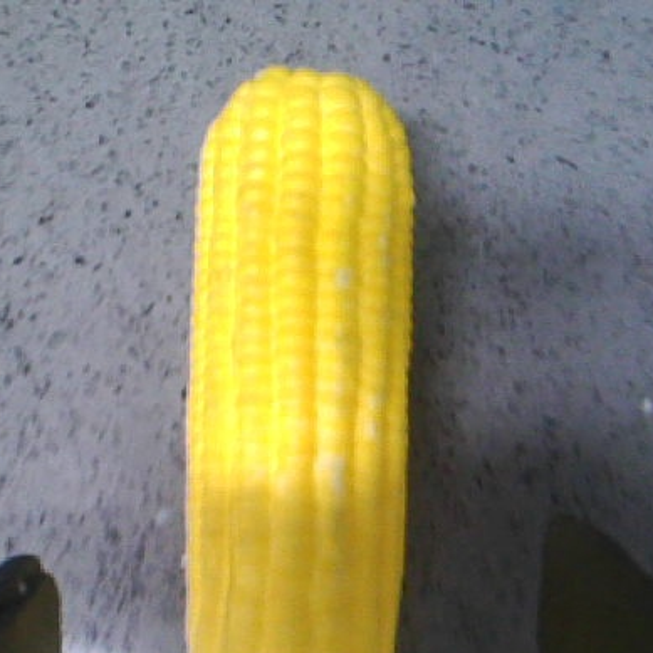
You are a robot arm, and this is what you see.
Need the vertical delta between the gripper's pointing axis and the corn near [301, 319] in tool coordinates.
2.5 cm up
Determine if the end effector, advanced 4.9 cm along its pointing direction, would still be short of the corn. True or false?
true
